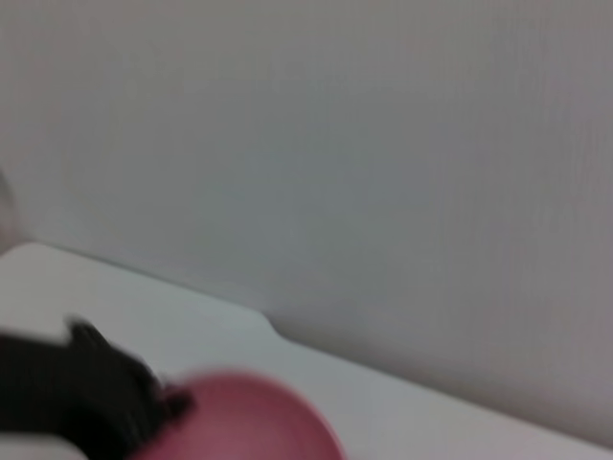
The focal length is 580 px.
depth reading for pixel (343, 195): 46.0 cm
point-to-point distance pixel (343, 195)–pixel (155, 67): 19.0 cm
pixel (470, 261) depth (from camera): 43.1 cm
spatial distance pixel (582, 121) to pixel (173, 328): 42.6 cm
depth of pixel (294, 61): 41.2 cm
pixel (270, 34) z distance from camera: 41.0 cm
